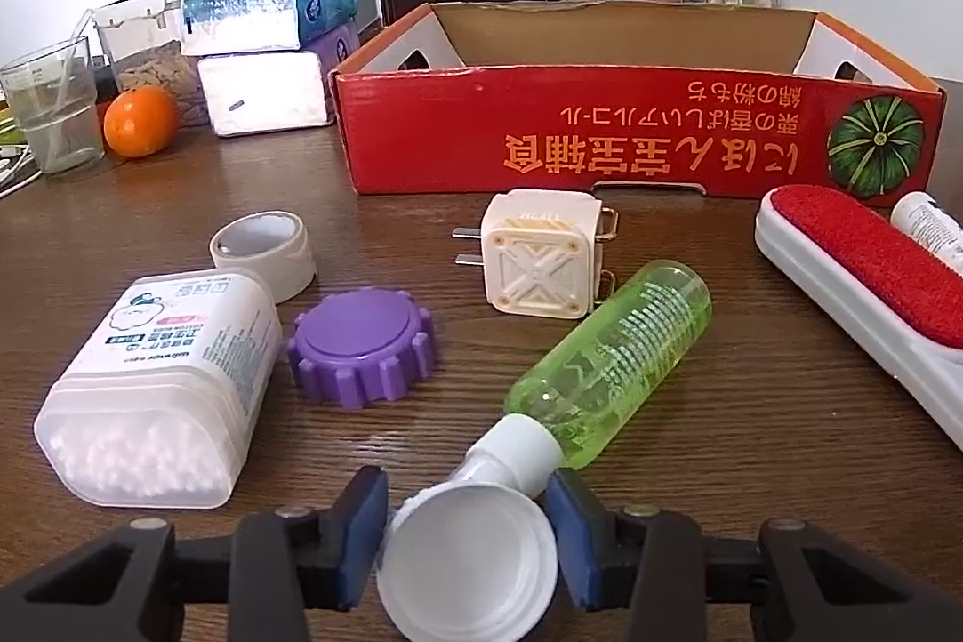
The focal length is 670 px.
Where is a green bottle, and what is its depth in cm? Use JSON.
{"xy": [612, 363], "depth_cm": 19.1}
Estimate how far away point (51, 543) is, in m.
0.181
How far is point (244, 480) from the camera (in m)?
0.202
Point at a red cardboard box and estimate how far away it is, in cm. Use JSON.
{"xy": [638, 136], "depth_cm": 31.9}
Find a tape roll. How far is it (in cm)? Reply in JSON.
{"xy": [265, 253], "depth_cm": 27.1}
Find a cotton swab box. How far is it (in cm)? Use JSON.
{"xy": [163, 389], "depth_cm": 17.7}
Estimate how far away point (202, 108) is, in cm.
52.2
